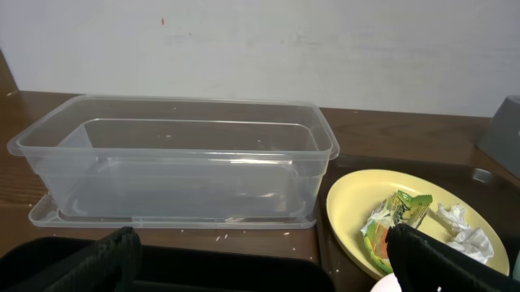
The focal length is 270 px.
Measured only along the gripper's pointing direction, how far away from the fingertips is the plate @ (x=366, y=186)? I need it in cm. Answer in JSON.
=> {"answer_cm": 23.1}
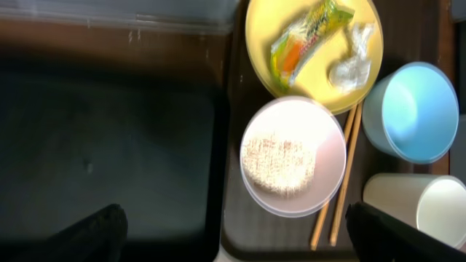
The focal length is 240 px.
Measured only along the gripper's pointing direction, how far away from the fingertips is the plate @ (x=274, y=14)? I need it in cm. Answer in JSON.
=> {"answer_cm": 25.1}
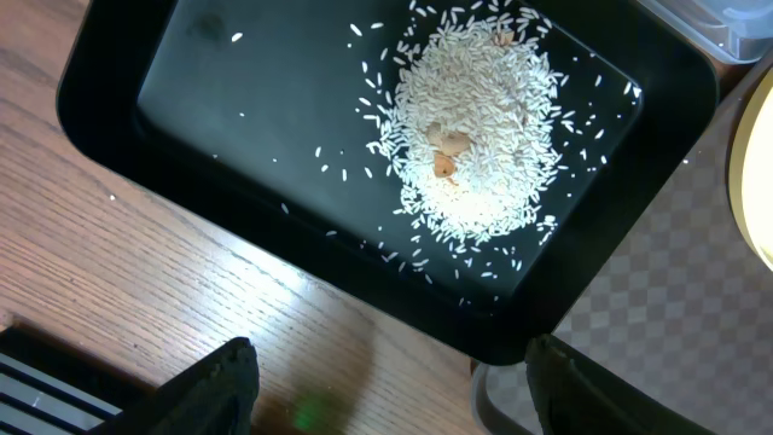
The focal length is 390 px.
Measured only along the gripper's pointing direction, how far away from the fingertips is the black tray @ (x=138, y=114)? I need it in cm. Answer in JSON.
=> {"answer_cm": 14.6}
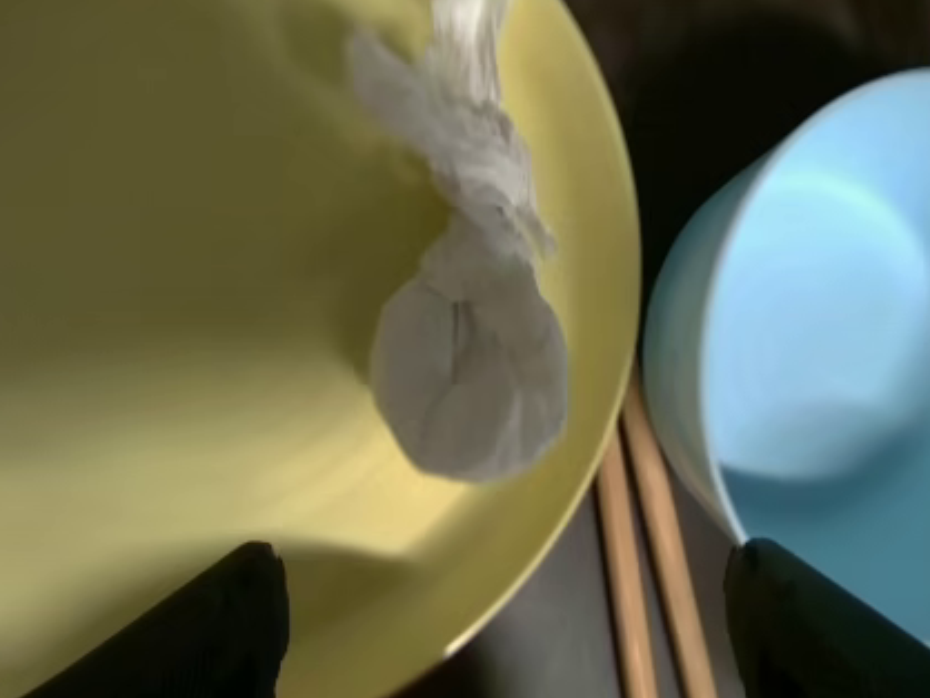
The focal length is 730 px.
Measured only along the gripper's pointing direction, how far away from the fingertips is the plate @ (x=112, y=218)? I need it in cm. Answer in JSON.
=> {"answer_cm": 6.9}
